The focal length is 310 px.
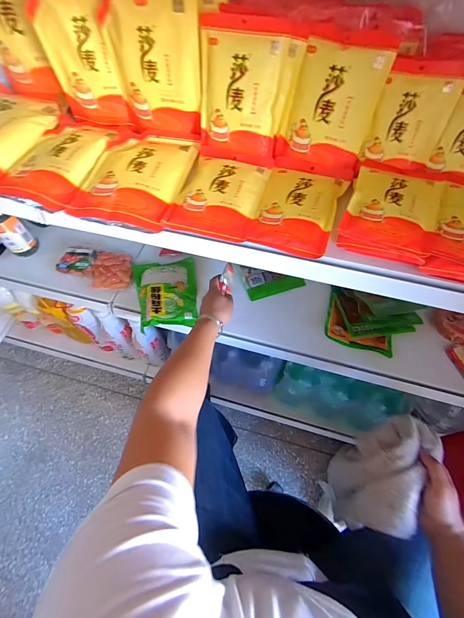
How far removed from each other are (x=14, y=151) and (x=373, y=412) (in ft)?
3.022

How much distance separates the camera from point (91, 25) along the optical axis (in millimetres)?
436

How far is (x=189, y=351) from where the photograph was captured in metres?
0.471

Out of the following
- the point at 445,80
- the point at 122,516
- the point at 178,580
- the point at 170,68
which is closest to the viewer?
the point at 178,580

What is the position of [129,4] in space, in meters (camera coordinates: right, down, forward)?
(-0.131, -0.389, 0.389)

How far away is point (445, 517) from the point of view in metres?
0.434

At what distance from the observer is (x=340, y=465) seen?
582 millimetres

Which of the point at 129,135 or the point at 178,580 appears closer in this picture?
the point at 178,580

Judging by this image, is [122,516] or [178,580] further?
[122,516]

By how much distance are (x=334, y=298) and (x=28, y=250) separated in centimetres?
76.8

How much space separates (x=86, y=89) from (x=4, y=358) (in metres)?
1.081

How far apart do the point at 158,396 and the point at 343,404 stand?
0.574 meters

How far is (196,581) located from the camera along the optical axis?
18.9cm

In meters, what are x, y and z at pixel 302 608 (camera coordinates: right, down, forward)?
(0.059, 0.251, 0.254)

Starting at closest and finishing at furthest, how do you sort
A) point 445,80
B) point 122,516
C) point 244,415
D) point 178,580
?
point 178,580
point 122,516
point 445,80
point 244,415

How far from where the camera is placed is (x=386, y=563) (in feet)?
1.585

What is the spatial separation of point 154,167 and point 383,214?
0.329m

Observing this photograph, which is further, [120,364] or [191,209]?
[120,364]

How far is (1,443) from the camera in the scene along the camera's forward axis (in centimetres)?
105.5

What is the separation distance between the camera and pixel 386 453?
0.484 metres

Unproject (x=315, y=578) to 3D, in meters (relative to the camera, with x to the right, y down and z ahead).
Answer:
(0.107, 0.348, 0.393)

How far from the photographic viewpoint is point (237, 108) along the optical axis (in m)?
0.439

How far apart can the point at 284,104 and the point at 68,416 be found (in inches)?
44.78
